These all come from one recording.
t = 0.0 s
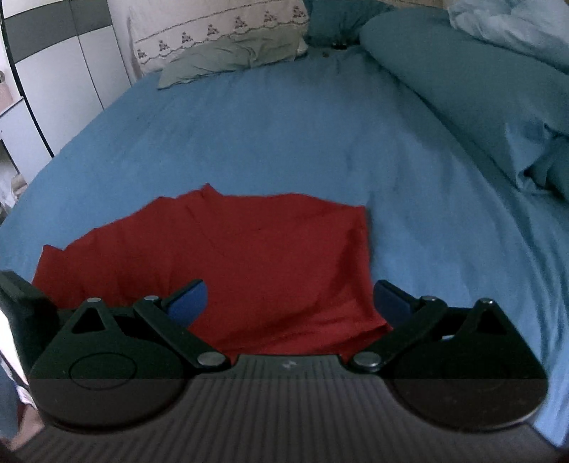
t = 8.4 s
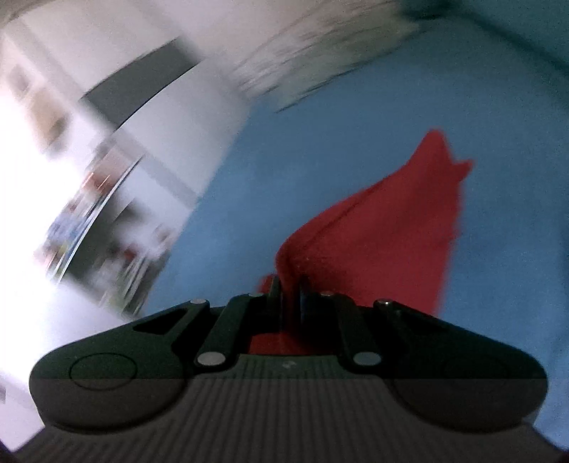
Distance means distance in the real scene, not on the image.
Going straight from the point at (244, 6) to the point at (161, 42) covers 58.6 cm.
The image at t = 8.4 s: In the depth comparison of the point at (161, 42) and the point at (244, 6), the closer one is the point at (244, 6).
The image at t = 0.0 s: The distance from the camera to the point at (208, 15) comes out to 101.7 cm.
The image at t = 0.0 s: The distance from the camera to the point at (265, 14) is 102.8 cm.
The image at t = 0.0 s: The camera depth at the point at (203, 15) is 101.3 cm.
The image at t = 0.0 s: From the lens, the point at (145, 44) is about 108.2 cm away.
